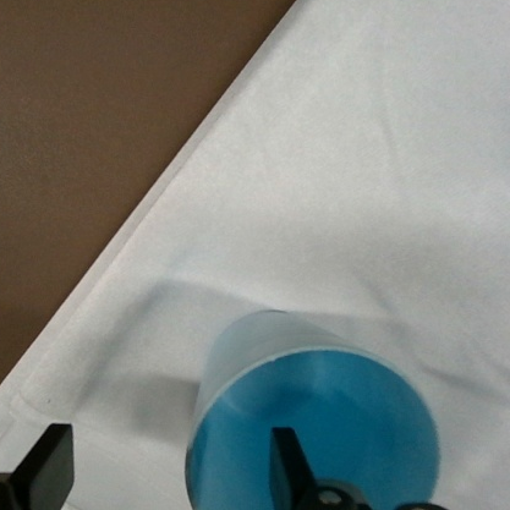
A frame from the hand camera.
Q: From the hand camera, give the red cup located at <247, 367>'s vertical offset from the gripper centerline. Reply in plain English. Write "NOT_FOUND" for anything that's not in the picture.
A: NOT_FOUND
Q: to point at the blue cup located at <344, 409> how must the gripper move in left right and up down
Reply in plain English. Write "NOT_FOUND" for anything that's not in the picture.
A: You'd go 2.8 inches to the right and 0.2 inches up.
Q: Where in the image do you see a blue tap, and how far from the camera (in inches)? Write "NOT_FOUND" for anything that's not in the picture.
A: NOT_FOUND
